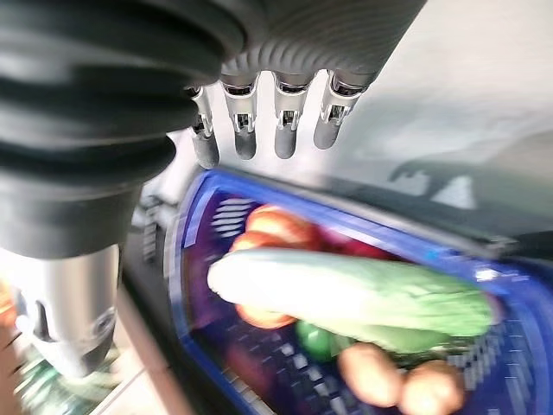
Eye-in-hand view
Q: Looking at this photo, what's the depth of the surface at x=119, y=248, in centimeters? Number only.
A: 7.2
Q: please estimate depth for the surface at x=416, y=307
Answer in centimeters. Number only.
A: 31.6
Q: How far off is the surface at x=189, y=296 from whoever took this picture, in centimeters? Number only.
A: 49.8
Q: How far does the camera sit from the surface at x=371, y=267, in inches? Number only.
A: 13.3
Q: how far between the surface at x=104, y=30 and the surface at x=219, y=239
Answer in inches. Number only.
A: 18.8
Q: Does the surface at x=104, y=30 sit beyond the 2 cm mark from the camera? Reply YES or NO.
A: YES
